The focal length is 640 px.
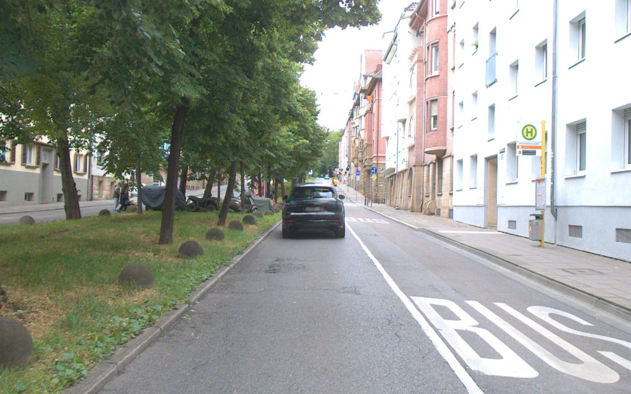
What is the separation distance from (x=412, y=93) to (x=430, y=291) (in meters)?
38.1

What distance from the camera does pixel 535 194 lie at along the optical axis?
794 inches

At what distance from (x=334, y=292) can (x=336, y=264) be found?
361 centimetres

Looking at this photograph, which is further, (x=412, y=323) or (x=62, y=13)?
(x=62, y=13)

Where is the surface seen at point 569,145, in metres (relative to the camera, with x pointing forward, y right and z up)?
(17.63, 7.09, 1.38)

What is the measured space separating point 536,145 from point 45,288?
1396 centimetres

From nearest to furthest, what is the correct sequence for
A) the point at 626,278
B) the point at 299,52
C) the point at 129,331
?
the point at 129,331, the point at 626,278, the point at 299,52

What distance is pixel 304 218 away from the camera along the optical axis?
1892 centimetres

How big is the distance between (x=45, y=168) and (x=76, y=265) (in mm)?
38013

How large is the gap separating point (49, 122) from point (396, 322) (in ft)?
33.0

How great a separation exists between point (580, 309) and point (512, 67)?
15517 millimetres

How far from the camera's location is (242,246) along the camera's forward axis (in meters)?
15.9

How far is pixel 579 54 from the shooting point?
17.5m

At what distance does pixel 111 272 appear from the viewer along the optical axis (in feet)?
32.0

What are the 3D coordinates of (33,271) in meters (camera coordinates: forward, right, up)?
(8.74, -3.77, -0.95)

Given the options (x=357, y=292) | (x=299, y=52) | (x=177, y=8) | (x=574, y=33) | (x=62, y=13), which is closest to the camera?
(x=177, y=8)

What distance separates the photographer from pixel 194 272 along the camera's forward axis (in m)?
10.3

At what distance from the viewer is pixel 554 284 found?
36.8 feet

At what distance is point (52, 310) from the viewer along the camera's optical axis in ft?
22.8

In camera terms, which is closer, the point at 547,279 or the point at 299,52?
the point at 547,279

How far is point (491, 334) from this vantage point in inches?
277

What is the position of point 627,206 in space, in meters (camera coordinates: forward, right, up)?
(14.16, 7.00, -0.21)

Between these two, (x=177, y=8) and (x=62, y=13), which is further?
(x=62, y=13)
